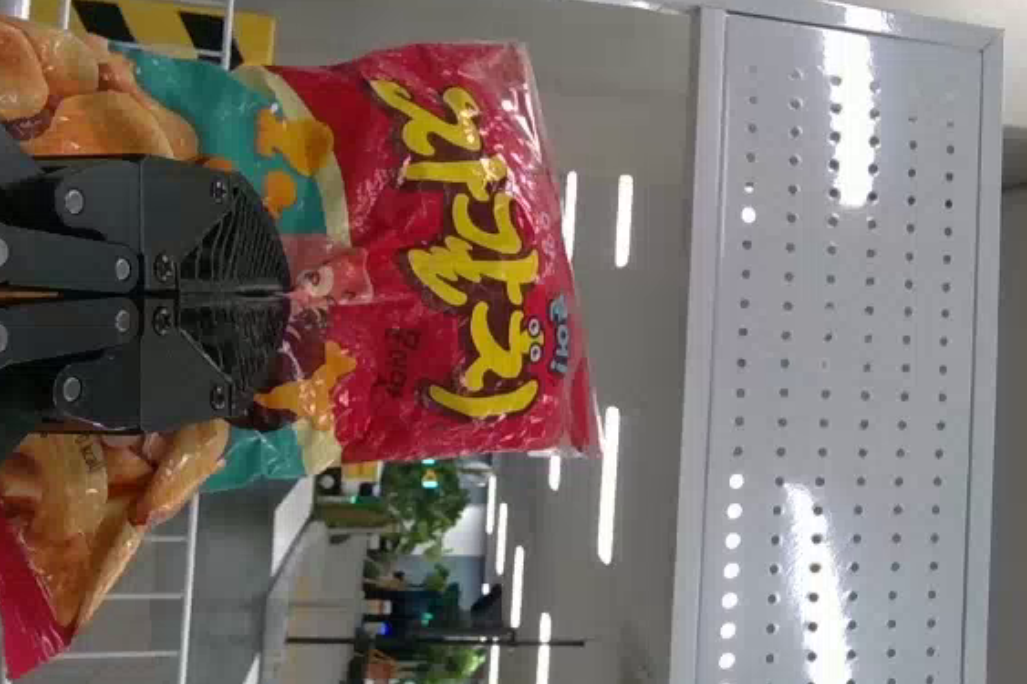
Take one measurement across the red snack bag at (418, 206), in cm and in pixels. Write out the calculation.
Actual size ≈ 15.0 cm
Edge pixels: (412, 47), (429, 457)
Size in the image = √((429 − 412)² + (457 − 47)²) = 410 px
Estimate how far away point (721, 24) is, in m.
0.39
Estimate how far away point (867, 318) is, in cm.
40.1
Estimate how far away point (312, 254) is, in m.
0.21
